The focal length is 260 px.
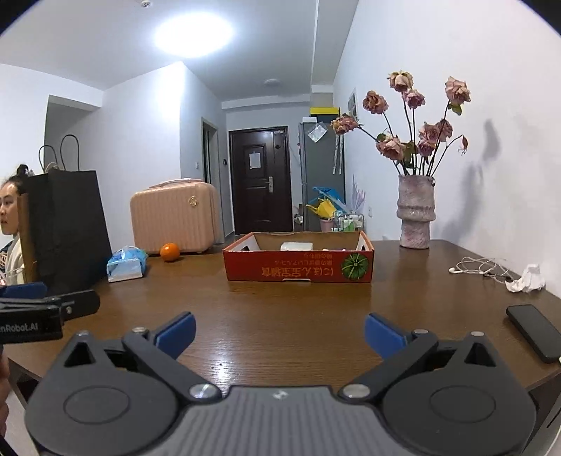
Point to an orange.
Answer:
[169, 252]

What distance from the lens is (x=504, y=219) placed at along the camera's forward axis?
0.537 m

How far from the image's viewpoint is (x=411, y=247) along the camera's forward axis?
791mm

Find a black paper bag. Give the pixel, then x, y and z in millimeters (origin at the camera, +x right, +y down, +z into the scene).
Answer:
[67,224], at (-538, -67, 490)

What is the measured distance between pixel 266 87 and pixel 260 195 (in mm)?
2135

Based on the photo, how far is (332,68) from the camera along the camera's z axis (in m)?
2.867

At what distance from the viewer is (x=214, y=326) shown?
1.304 feet

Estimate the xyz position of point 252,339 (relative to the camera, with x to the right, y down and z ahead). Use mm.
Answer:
(-41, 126, 355)

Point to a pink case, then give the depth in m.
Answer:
(175, 217), 0.821 m

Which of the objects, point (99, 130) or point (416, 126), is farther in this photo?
point (99, 130)

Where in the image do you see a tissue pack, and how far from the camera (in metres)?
(126, 265), 0.615 metres

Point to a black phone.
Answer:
(533,331)

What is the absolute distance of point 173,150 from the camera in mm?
2817

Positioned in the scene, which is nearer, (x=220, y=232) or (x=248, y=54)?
(x=220, y=232)

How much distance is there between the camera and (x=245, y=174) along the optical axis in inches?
198.44

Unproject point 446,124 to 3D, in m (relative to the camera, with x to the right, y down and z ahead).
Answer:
(0.498, -0.382, 0.604)

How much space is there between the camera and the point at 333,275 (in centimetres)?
54.6

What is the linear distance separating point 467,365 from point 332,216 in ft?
9.059

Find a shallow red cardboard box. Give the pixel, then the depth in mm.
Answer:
(298, 268), 556 mm

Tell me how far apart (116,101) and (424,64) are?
12.104 ft

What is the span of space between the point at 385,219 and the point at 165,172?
2.546 metres

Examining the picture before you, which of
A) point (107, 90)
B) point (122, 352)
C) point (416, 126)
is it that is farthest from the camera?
point (107, 90)

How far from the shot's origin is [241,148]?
491.4 cm
